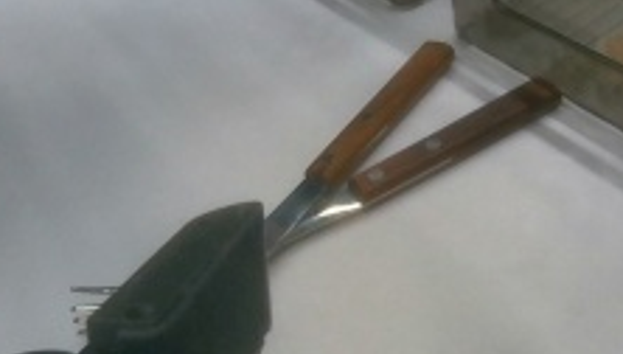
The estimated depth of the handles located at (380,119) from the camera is 10.2 inches.
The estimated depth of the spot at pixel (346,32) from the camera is 12.9 inches.
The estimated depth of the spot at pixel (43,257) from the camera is 10.5 inches.
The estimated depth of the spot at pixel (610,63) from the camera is 8.4 inches.
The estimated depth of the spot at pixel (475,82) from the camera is 10.9 inches.
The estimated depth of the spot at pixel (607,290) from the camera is 7.4 inches.
